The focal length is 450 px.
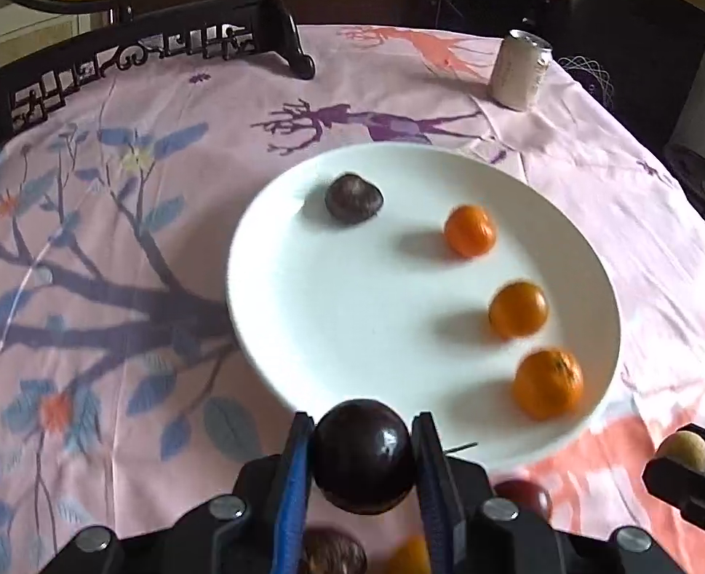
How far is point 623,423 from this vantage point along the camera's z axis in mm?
246

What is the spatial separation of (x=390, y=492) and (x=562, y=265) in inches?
10.15

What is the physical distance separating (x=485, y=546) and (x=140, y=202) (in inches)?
13.37

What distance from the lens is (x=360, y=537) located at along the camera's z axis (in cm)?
19.7

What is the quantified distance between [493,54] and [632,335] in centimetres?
50.0

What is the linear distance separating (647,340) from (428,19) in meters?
1.073

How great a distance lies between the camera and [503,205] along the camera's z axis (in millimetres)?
337

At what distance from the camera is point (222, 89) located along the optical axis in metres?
0.443

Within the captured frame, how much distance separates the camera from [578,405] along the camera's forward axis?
22.4cm

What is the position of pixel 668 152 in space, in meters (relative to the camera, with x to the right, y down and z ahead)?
(1.018, -0.450, 1.136)

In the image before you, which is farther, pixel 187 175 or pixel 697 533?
pixel 187 175

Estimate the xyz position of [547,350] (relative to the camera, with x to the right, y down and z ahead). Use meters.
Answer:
(0.107, 0.034, 0.228)

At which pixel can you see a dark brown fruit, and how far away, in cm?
[353, 198], 30.7 cm

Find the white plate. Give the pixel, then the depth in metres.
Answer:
(331,315), 0.270 metres

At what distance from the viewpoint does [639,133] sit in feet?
4.310

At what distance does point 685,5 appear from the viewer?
3.288 ft

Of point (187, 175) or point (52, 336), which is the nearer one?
point (52, 336)

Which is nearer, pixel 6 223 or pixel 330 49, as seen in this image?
pixel 6 223

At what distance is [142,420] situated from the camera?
0.724 feet

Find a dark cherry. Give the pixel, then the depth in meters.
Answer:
(362, 460), 0.105 meters
